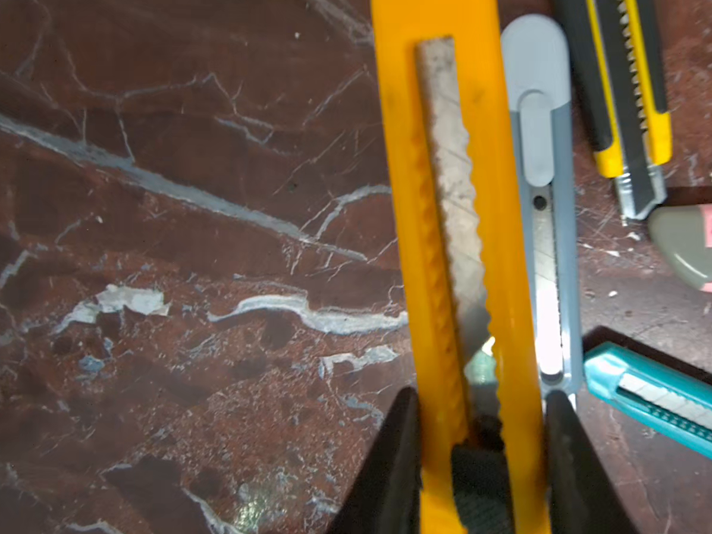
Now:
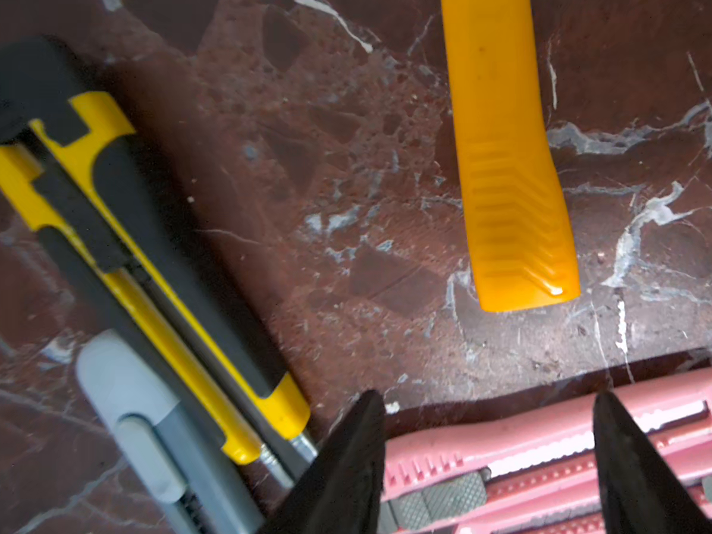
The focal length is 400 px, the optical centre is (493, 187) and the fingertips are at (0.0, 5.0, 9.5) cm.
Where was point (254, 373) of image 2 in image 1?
[658, 88]
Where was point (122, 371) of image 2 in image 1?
[548, 49]
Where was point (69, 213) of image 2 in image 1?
out of view
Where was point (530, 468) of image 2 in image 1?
out of view
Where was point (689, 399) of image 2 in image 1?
out of view
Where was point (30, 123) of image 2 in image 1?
out of view
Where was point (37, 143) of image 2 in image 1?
out of view
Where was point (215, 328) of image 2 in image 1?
[644, 33]
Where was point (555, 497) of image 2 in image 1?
out of view
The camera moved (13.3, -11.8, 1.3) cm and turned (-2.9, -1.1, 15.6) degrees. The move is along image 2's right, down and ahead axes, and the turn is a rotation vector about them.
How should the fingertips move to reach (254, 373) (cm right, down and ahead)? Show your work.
Match in image 1: (658, 88)
Lens distortion: small
Corrected for the turn = (658, 88) rotated by (2.9, 1.1, -15.6) degrees = (633, 23)
Shift in x = 633 − 254 = 379 px
Pixels from centre = 633 − 493 = 140 px
Depth = (focal length × move right − pixels from centre × move ahead) ÷ shift = (400 × 13.3 − 140 × 1.3) ÷ 379 = (5320 − 182) ÷ 379 = 5138 ÷ 379 = 13.6 cm
Right of the camera ≈ -8.1 cm
Down from the camera ≈ 5.9 cm
From the fingertips = (right, down, depth) − fingertips = (-8.1, 5.9, 13.6) − (0.0, 5.0, 9.5) = (-8.1, 0.9, 4.1) cm
Between the fingers? no
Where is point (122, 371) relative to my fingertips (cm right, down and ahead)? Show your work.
Match in image 1: (548, 49)
Lens distortion: small
Corrected for the turn = (548, 49) rotated by (2.9, 1.1, -15.6) degrees = (514, 15)
Shift in x = 514 − 122 = 392 px
Pixels from centre = 514 − 493 = 21 px
Depth = (focal length × move right − pixels from centre × move ahead) ÷ shift = (400 × 13.3 − 21 × 1.3) ÷ 392 = (5320 − 27.3) ÷ 392 = 5292.7 ÷ 392 = 13.5 cm
Right of the camera ≈ -12.5 cm
Down from the camera ≈ 5.8 cm
From the fingertips = (right, down, depth) − fingertips = (-12.5, 5.8, 13.5) − (0.0, 5.0, 9.5) = (-12.5, 0.8, 4.0) cm
Between the fingers? no
